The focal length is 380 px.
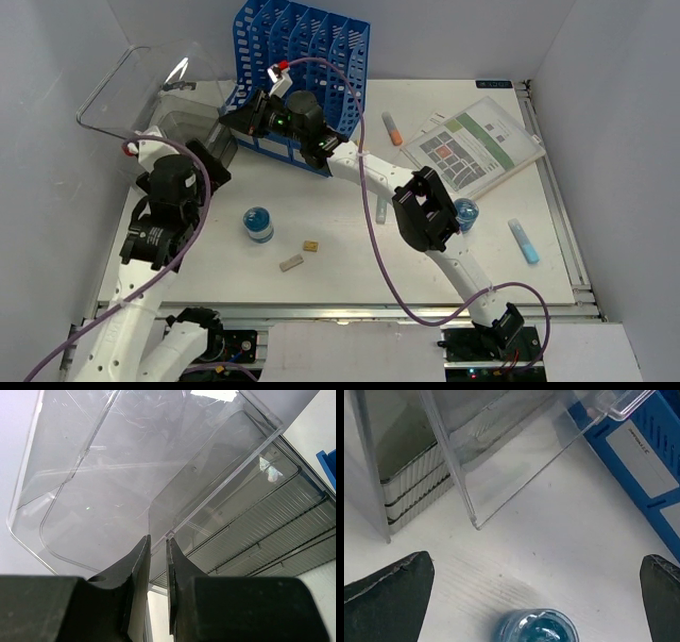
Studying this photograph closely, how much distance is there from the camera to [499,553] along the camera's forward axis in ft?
1.31

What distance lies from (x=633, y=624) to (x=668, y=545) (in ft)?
0.35

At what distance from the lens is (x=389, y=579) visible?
4.59 inches

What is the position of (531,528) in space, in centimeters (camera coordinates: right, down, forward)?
(2.1, 1.3, 41.6)

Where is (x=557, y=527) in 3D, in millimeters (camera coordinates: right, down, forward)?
(51, 12, 424)

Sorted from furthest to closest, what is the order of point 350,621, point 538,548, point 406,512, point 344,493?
1. point 538,548
2. point 344,493
3. point 406,512
4. point 350,621

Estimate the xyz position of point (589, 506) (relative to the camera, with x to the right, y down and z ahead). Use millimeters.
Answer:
(91, -11, 441)

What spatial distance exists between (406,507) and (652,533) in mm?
291

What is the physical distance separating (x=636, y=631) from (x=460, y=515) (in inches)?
9.18

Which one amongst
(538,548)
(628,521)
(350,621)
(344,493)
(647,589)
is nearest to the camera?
(350,621)

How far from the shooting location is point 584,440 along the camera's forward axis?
1.505ft

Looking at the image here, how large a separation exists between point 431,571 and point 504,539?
0.827 ft

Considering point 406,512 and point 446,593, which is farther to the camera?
point 446,593

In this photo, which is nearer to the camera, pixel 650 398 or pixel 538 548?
pixel 650 398

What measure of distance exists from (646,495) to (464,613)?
0.786ft

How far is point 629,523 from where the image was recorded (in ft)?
1.48

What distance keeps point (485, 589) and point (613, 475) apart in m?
0.21

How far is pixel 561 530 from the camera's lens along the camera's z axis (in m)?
0.42

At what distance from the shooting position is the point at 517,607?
1.286 feet

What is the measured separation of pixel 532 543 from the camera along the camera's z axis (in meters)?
0.41

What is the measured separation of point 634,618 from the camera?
16.64 inches

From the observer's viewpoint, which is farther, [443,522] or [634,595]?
[634,595]

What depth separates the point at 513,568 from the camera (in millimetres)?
400
